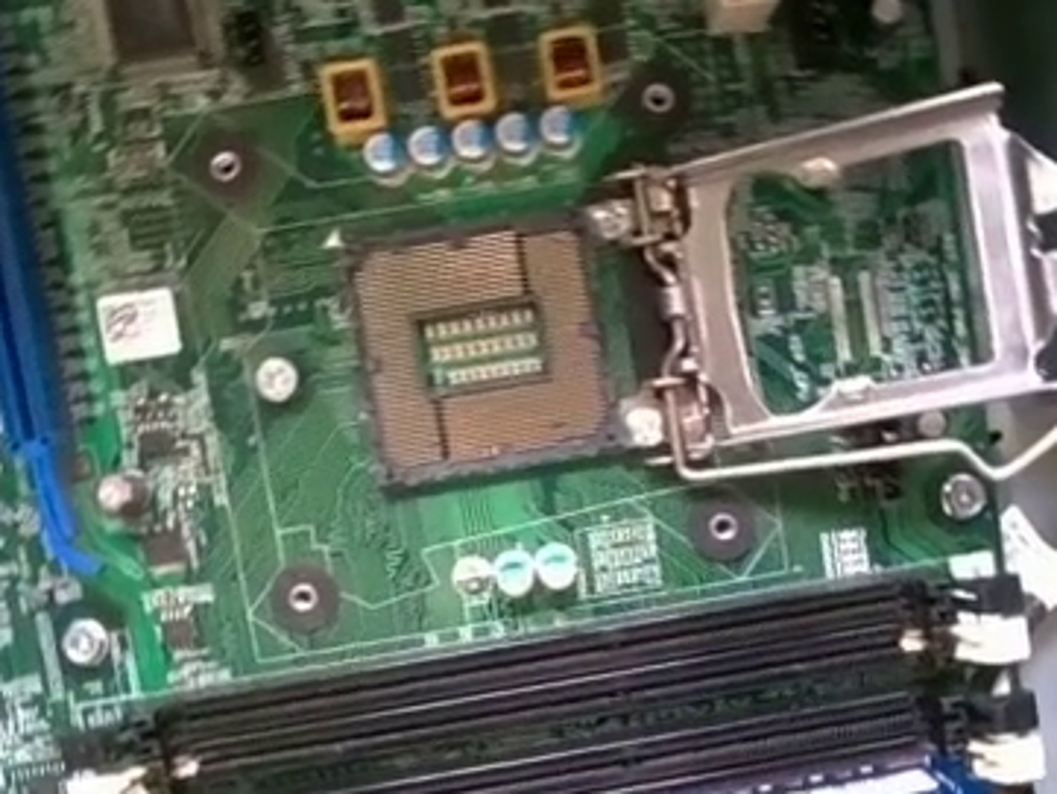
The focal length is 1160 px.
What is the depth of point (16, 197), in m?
0.19
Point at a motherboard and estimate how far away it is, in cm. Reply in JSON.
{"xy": [177, 549], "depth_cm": 20.1}
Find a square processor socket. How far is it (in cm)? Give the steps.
Pixel: (481, 347)
Opposite edges: (462, 235), (501, 466)
Apparent size = sqrt((501 - 462)**2 + (466 - 235)**2) = 234 px
Real size ~ 4.0 cm
Depth = focal length * real size / apparent size = 1160 * 4.0 / 234 = 19.8 cm
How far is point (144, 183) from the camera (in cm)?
19.6
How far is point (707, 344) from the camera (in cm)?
19.5
